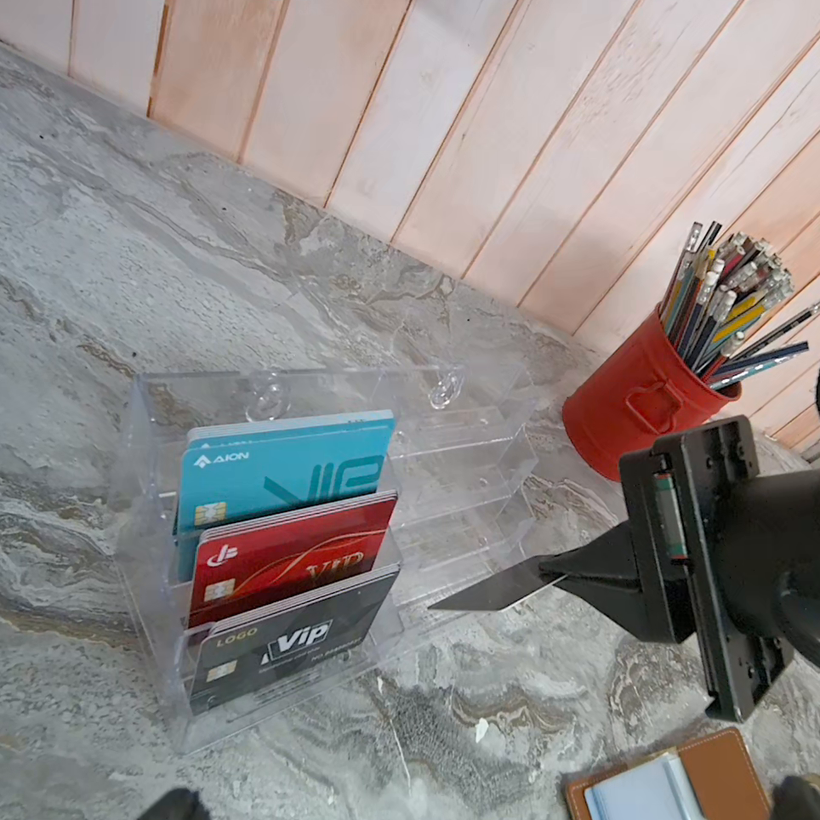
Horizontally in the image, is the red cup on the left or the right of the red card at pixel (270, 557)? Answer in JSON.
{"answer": "right"}

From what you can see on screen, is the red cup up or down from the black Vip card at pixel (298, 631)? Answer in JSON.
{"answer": "up"}

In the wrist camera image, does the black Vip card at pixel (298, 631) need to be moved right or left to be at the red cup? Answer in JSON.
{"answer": "right"}

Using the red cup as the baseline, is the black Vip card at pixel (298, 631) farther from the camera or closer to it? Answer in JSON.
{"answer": "closer"}

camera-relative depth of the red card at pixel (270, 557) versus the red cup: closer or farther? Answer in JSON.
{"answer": "closer"}

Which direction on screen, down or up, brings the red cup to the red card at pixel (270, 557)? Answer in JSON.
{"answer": "down"}

